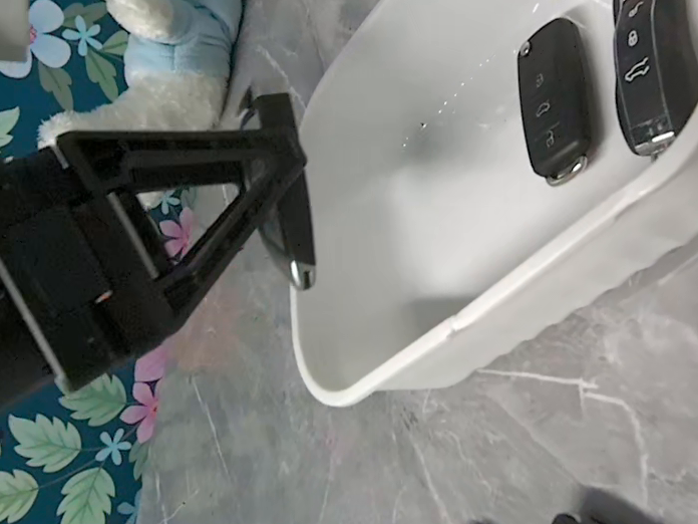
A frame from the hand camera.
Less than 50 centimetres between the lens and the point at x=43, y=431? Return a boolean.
false

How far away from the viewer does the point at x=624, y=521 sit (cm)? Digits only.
23.6

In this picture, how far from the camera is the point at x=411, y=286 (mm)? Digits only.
362

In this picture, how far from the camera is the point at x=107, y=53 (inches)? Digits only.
31.7

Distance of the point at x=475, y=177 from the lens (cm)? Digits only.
32.5

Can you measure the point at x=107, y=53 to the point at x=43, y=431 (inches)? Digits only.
15.0

